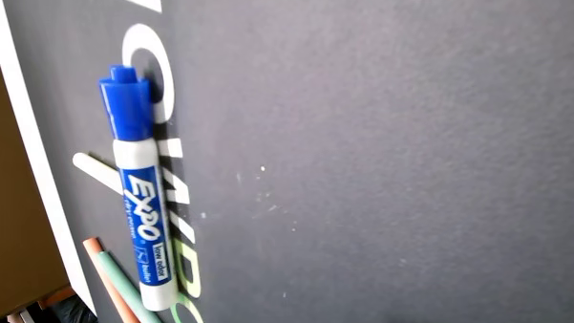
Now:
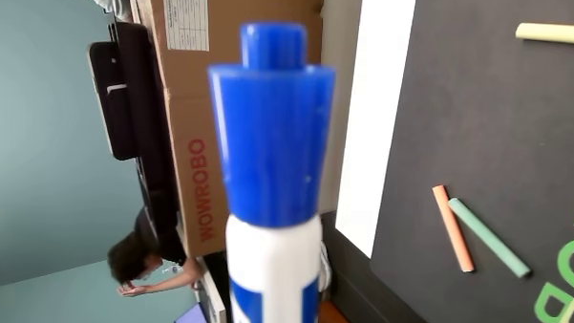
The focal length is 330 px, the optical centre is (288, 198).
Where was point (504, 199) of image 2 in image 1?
[125, 249]
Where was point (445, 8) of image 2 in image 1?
[25, 34]
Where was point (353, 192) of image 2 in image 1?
[63, 247]
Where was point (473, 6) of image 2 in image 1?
[36, 31]
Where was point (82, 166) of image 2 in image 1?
out of view
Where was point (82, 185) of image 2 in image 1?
out of view
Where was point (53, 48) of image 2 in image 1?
out of view
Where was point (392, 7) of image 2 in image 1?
[4, 34]
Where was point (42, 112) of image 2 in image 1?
out of view
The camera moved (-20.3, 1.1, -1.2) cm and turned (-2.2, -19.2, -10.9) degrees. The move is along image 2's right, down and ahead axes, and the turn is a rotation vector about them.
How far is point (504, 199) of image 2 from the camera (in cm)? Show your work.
Same point in image 1: (125, 249)
Lens distortion: small
Corrected for the turn = (125, 249) rotated by (2.2, 19.2, 10.9) degrees = (242, 213)
Parallax in x = 242 - 504 = -262 px
Pixels from centre = 242 - 288 = -46 px
Depth = (focal length · move right - pixels from centre · move ahead) / parallax = (330 · (-20.3) - (-46) · (-1.2)) / (-262) = (-6699 - 55.2) / (-262) = -6754.2 / (-262) = 25.8 cm
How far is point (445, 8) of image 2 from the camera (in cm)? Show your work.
Same point in image 1: (25, 34)
Lens distortion: small
Corrected for the turn = (25, 34) rotated by (2.2, 19.2, 10.9) degrees = (198, 15)
Parallax in x = 198 - 445 = -247 px
Pixels from centre = 198 - 288 = -90 px
Depth = (focal length · move right - pixels from centre · move ahead) / parallax = (330 · (-20.3) - (-90) · (-1.2)) / (-247) = (-6699 - 108) / (-247) = -6807 / (-247) = 27.6 cm
